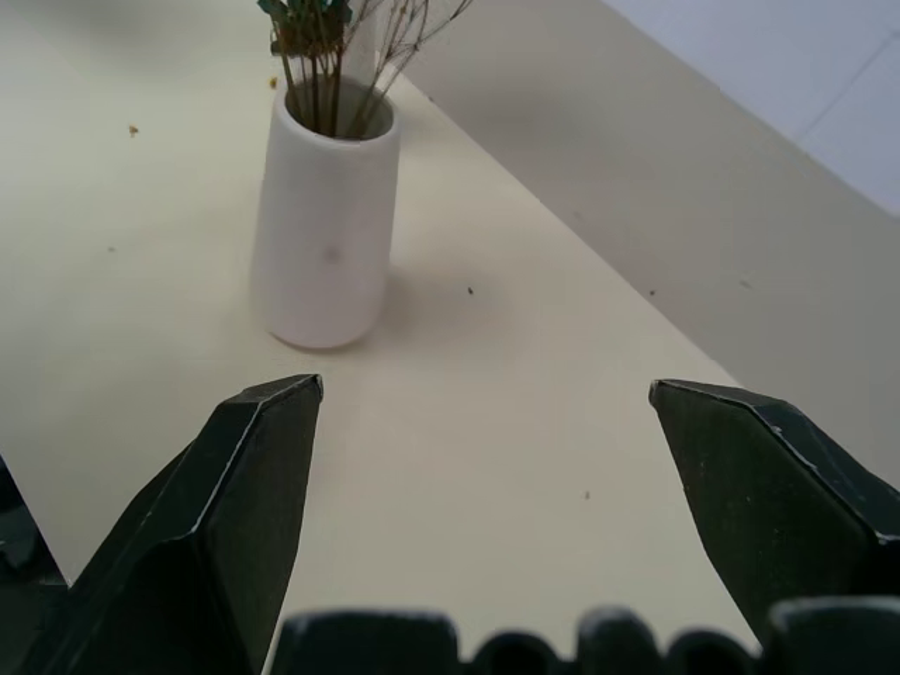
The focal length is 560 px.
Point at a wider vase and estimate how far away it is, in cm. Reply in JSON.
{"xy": [329, 189], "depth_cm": 24.3}
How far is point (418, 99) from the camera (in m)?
0.514
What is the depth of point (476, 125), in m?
0.513
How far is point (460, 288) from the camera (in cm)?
39.1
